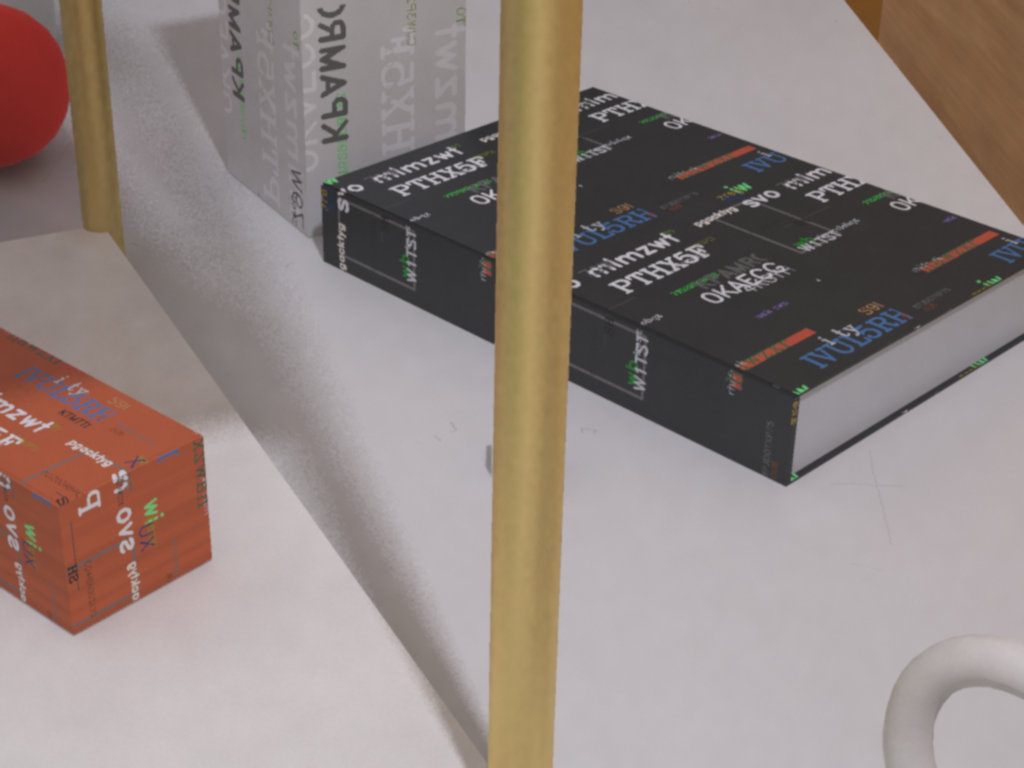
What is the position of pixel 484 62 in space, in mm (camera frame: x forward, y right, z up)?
(836, -13, 147)

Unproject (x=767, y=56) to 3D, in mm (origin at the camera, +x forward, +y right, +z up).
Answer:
(851, 119, 152)

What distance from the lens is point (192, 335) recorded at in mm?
601

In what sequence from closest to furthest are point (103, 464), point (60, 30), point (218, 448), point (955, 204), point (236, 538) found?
point (103, 464)
point (236, 538)
point (218, 448)
point (955, 204)
point (60, 30)

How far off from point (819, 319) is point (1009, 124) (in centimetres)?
46.6

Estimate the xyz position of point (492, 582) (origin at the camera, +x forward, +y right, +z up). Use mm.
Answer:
(356, -4, -39)

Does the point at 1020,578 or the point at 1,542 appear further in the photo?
the point at 1020,578

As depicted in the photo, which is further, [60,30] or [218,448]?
[60,30]

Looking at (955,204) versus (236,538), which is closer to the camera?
(236,538)

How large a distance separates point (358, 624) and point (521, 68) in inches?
7.23

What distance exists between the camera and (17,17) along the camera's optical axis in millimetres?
697

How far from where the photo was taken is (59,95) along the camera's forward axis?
0.703 metres

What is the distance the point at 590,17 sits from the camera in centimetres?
89.6

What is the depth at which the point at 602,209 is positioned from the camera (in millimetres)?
621

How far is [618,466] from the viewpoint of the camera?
1.756ft

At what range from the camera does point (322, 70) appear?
64.0 centimetres

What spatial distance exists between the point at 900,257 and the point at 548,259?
30.0cm

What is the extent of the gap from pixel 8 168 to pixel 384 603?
327 millimetres

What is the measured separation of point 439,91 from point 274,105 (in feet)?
0.198

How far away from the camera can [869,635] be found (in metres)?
0.467

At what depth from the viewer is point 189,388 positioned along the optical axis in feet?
1.774

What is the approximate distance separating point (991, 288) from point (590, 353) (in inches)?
5.14

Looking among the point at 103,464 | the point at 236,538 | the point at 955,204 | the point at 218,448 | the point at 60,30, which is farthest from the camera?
the point at 60,30
